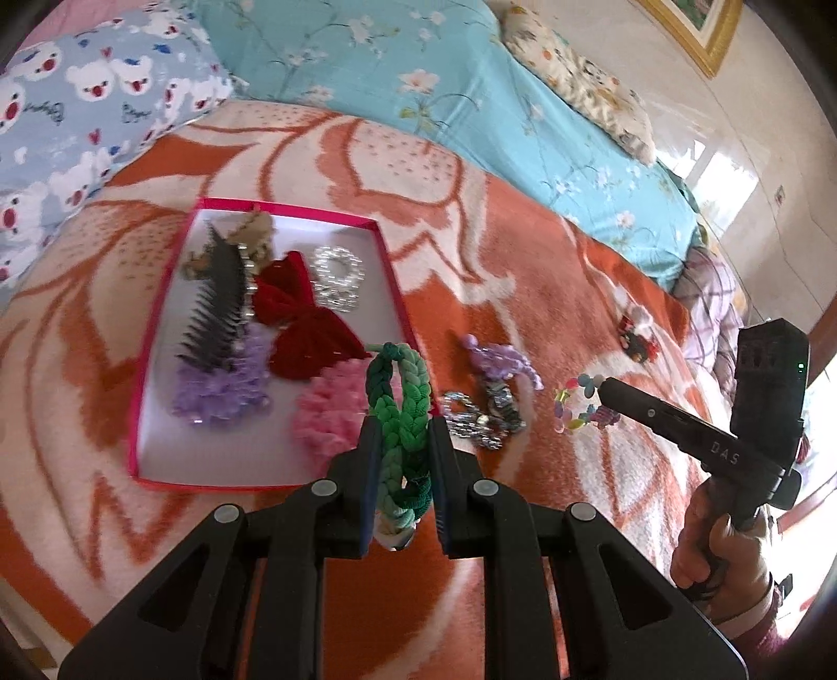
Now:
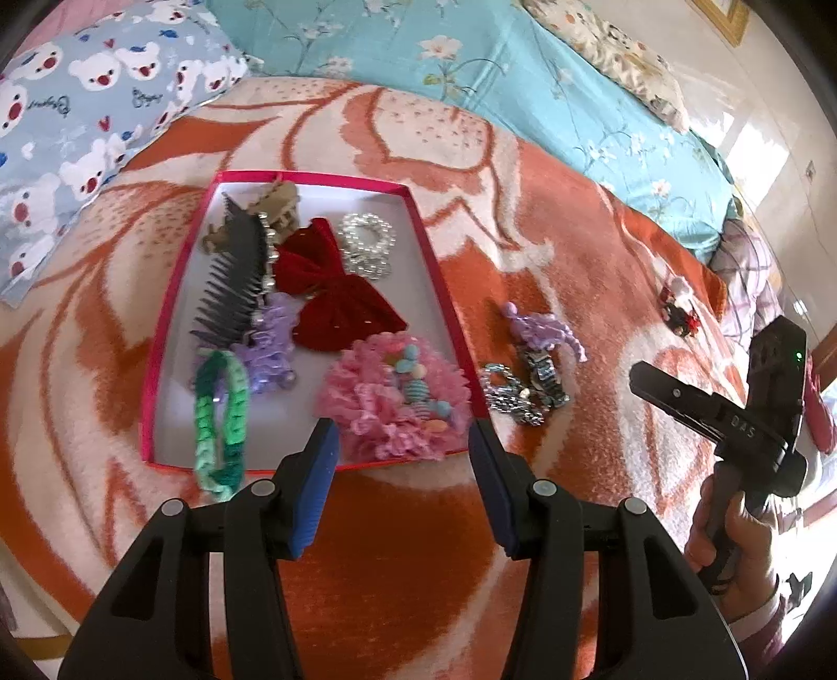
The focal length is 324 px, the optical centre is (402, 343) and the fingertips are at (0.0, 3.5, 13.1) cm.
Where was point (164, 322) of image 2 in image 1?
[148, 344]
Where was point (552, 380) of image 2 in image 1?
[509, 407]
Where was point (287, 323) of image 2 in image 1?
[264, 351]
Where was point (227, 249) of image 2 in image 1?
[211, 277]
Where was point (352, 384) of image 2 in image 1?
[322, 409]
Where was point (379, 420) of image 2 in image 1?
[347, 443]
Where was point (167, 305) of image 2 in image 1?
[150, 327]
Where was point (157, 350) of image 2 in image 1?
[142, 371]
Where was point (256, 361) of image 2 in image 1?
[236, 385]
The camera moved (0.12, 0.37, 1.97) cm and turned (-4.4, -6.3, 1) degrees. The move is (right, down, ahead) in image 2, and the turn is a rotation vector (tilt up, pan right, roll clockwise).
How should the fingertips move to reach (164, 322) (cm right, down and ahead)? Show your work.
In image 1: (148, 344)
Lens distortion: too large to triangulate
Depth ~ 16.9 cm
Right of the camera ~ -15.6 cm
Down from the camera ~ -1.3 cm
From the fingertips = (right, down, depth) - fingertips = (-15.6, -1.3, 16.9) - (0.0, 3.5, 13.1) = (-15.6, -4.8, 3.8) cm
Between the fingers? no
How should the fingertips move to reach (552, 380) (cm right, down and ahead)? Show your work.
In image 1: (509, 407)
Lens distortion: small
With the camera's turn undone = (509, 407) rotated by (4.4, 6.3, -1) degrees = (550, 381)
Parallax in x = 550 - 552 = -2 px, too small to triangulate
Depth ~ 27.5 cm
Right of the camera ~ 13.8 cm
Down from the camera ~ 3.4 cm
From the fingertips = (right, down, depth) - fingertips = (13.8, 3.4, 27.5) - (0.0, 3.5, 13.1) = (13.8, -0.1, 14.4) cm
Between the fingers? no
